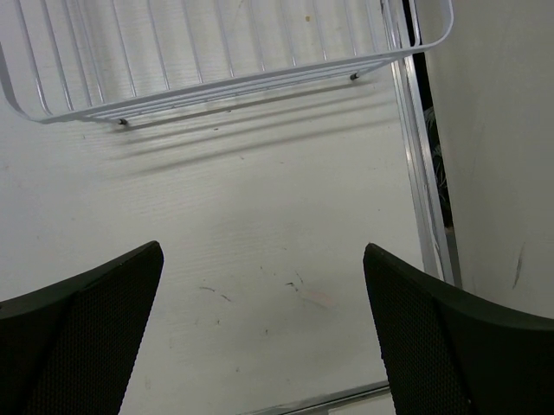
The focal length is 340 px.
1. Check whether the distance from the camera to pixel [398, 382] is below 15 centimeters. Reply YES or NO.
YES.
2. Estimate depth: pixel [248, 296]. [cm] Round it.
Roughly 35 centimeters.
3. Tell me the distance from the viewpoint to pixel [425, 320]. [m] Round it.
Roughly 0.09 meters.
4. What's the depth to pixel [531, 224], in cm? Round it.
Roughly 29 centimeters.
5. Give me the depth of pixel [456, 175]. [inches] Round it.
Roughly 15 inches.
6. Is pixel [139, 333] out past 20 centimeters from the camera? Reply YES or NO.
NO.
